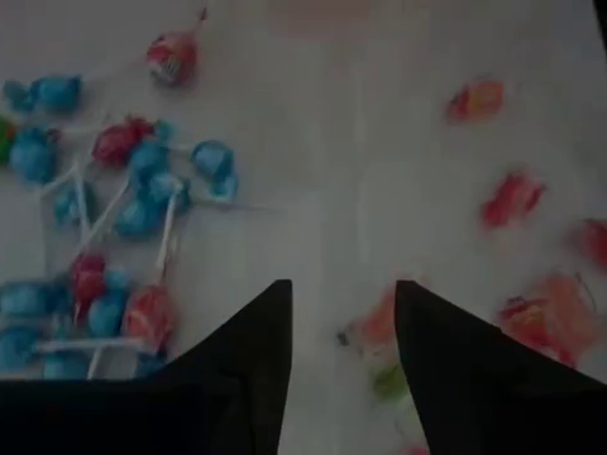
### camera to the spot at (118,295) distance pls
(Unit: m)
Estimated at 0.209 metres.

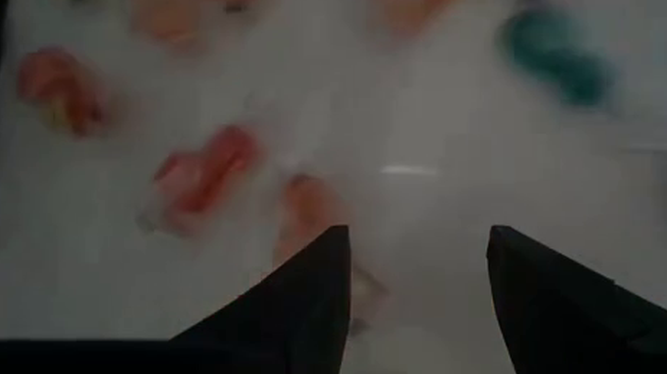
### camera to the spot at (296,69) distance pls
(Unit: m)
Estimated at 0.198 metres.

